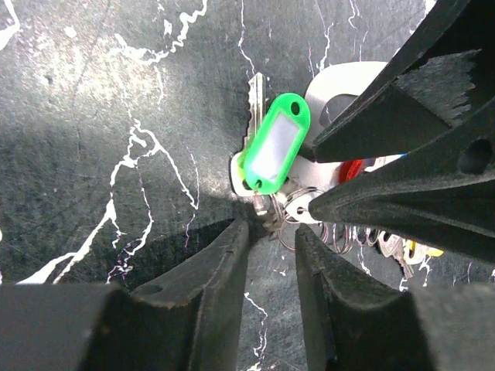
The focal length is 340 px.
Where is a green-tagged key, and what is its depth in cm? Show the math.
Position in the image: (272, 151)
Edge pixels: (254, 189), (298, 95)
Span in pixels = √((298 - 254)² + (189 - 95)²) = 104 px
Actual span ≈ 4.6 cm
Distance = focal length × actual span / span in pixels = 340 × 4.6 / 104 = 15.0 cm
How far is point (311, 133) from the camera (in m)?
0.16
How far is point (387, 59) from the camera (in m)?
0.18
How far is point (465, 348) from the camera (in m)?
0.03
